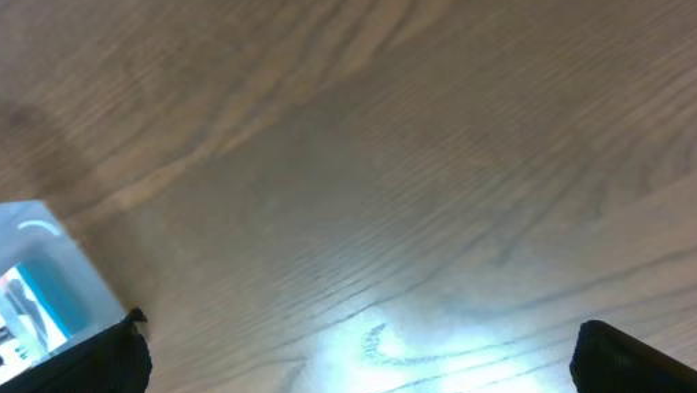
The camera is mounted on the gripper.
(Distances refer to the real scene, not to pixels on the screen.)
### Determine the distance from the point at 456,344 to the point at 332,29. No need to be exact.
Approximately 26 centimetres

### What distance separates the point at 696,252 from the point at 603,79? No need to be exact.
Approximately 14 centimetres

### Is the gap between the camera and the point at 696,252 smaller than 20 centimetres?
No

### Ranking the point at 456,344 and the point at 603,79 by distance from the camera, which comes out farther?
The point at 456,344

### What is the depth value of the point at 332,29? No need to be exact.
Approximately 33 centimetres

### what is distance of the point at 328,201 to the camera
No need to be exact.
Approximately 35 centimetres

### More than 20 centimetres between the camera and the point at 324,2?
Yes

